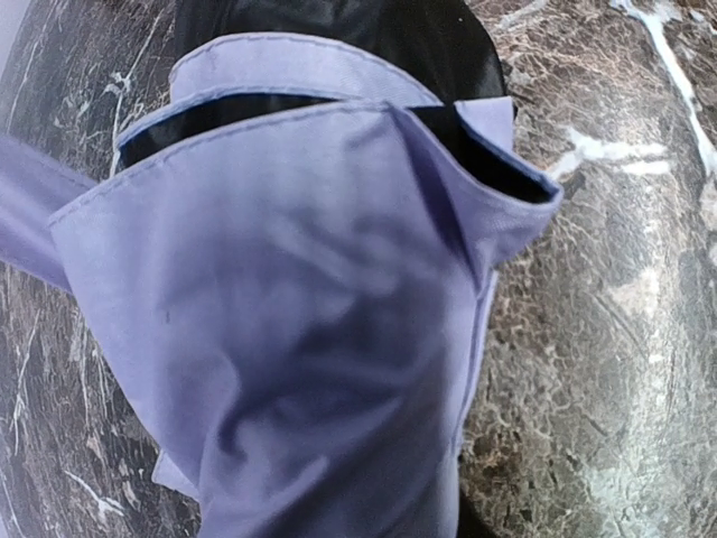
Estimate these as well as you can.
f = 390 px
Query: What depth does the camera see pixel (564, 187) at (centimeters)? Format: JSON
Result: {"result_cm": 9}
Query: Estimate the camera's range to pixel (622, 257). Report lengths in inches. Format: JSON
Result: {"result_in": 3}
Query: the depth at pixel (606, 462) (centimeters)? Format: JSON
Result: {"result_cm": 8}
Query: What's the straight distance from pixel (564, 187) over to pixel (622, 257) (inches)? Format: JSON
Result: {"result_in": 1}
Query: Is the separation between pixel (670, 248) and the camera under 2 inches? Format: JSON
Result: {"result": false}
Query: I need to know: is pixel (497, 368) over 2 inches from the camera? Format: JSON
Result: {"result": true}
